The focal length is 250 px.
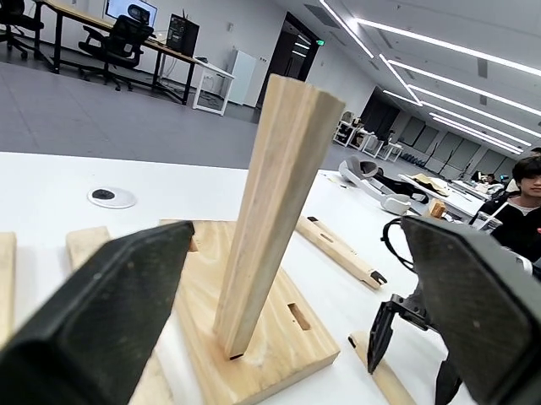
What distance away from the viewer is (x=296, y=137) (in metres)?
0.12

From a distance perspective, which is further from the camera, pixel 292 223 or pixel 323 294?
pixel 323 294

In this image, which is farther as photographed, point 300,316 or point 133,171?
point 133,171

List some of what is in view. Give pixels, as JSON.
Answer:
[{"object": "monitor screen", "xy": [115, 8]}, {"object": "green sign", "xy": [319, 41]}]

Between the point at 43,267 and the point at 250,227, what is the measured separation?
0.23 m

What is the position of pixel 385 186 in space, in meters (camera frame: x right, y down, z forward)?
(0.369, -0.103, 0.886)

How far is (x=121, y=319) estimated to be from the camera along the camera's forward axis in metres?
0.06

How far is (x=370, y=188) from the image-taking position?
0.87m

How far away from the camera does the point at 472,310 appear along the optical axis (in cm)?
6.1

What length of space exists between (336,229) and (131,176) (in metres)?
0.42

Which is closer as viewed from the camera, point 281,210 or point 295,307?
point 281,210

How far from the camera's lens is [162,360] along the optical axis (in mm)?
211

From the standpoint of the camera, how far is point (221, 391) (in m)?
0.18

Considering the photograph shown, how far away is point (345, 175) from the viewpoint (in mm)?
926

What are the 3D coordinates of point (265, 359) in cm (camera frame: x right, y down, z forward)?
(-1.2, 11.9, 21.4)

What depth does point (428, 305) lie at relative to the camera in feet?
0.26

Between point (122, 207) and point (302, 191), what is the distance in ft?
1.08

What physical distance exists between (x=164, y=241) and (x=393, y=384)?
301 mm
